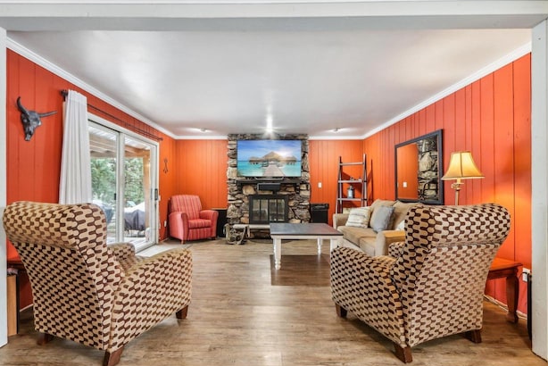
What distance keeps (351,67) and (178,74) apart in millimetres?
1837

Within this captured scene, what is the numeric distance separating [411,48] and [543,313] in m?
2.22

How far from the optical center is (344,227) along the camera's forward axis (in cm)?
459

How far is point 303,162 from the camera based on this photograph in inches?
243

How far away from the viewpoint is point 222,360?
1762mm

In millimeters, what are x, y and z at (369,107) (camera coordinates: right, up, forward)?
(1489, 1172, 4153)

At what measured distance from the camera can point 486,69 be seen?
2740 mm

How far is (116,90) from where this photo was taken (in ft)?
11.0

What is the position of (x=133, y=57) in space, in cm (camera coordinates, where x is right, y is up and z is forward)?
(-134, 119, 252)

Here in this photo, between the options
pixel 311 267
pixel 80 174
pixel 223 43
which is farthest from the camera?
pixel 311 267

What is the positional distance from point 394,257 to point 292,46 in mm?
1950

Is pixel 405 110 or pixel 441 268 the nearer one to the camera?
pixel 441 268

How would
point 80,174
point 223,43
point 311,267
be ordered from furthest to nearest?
point 311,267, point 80,174, point 223,43

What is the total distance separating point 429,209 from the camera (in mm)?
1522

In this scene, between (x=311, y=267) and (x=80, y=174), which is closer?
(x=80, y=174)

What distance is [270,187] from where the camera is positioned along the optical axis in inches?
237

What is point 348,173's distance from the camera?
6470 mm

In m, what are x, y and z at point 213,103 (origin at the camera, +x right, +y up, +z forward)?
(-0.87, 1.16, 3.87)

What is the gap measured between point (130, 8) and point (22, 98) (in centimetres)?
152

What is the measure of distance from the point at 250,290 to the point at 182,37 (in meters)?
2.53

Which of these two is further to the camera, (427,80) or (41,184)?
(427,80)

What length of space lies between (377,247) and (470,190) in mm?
1202

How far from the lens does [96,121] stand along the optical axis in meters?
3.46
